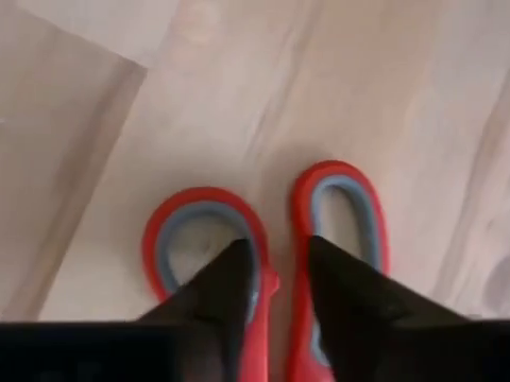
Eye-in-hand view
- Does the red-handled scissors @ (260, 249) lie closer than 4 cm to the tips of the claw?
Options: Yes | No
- Yes
